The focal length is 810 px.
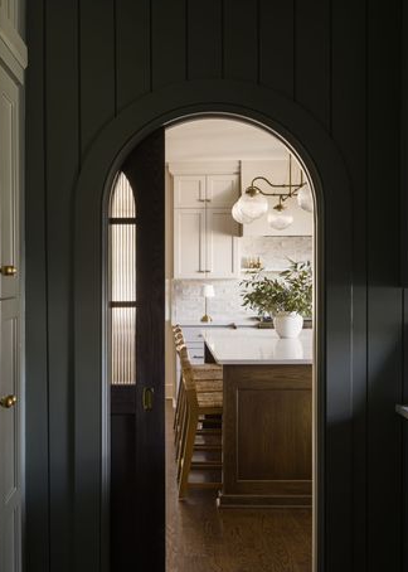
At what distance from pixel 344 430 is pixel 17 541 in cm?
131

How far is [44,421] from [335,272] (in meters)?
1.27

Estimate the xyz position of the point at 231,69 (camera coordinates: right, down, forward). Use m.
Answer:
(0.11, -0.84, 3.19)

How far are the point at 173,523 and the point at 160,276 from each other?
2.17 m

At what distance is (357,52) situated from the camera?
10.5 ft

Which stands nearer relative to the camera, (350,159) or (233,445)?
(350,159)

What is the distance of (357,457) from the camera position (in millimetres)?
3175

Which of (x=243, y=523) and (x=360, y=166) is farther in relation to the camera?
(x=243, y=523)

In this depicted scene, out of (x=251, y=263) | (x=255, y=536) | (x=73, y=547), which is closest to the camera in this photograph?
(x=73, y=547)

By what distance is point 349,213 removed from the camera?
317 cm

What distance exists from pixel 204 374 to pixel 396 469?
296cm

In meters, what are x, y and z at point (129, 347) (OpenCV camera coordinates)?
(-0.30, 0.25, 3.28)

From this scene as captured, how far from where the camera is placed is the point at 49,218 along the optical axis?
3159 mm

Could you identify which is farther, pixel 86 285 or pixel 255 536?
pixel 255 536

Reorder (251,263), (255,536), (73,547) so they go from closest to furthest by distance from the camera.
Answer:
1. (73,547)
2. (255,536)
3. (251,263)

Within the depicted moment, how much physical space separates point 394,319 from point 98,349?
1160 millimetres

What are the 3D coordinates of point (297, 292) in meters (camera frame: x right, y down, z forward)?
(0.73, 0.05, 6.35)

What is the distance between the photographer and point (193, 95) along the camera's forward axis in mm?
3175

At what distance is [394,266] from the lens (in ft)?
10.4

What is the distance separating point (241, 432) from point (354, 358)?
211cm

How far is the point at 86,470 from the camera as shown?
10.3 feet

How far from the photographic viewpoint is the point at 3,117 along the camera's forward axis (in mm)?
2434

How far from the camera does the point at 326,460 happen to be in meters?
3.17
